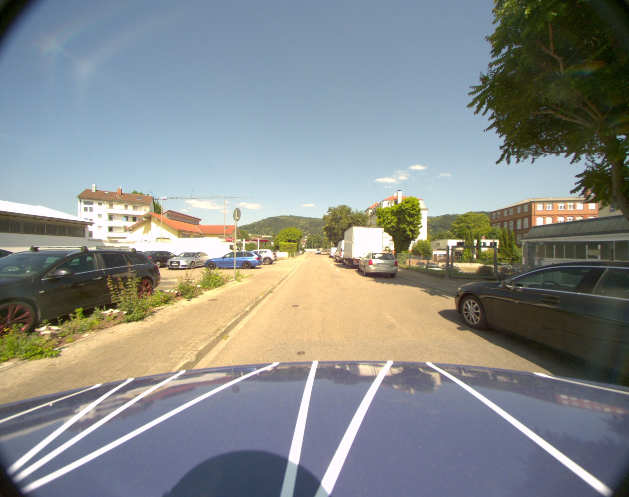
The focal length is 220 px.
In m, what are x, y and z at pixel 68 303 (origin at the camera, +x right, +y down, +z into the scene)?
(-4.87, 1.03, 4.35)

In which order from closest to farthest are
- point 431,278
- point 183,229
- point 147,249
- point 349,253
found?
point 431,278
point 349,253
point 147,249
point 183,229

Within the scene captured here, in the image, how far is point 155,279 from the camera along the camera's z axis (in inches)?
269

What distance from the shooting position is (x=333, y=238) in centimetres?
5976

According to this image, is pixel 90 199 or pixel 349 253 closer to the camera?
pixel 349 253

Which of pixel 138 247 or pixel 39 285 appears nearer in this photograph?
pixel 39 285

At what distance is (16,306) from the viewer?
11.8 feet

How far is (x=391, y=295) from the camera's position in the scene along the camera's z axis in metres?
8.90

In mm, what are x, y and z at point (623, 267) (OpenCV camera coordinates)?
(29786, 1605, 21369)

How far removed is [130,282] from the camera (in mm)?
5775

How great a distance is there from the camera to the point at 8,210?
45.9 feet

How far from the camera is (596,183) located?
278 inches

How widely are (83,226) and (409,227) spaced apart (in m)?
25.9

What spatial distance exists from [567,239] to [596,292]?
36.2 metres

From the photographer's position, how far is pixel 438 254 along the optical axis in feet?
197

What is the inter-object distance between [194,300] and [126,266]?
192 cm

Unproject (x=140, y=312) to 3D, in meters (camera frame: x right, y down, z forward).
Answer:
(-4.07, 1.43, 5.13)

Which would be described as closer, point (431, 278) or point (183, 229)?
point (431, 278)

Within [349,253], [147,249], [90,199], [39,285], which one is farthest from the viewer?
[90,199]

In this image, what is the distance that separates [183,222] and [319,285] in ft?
156

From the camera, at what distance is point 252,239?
228 ft

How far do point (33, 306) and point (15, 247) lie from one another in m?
16.7

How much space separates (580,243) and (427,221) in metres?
37.6
